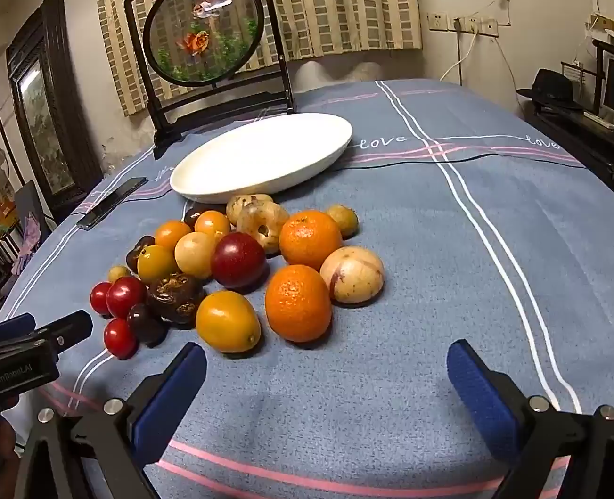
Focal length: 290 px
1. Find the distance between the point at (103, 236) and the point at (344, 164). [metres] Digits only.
0.360
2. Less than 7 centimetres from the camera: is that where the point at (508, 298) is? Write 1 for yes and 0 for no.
0
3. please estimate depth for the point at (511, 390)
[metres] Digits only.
0.063
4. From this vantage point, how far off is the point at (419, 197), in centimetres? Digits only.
25.8
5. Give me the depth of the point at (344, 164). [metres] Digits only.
0.336
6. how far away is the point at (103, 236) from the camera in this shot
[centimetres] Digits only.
35.7
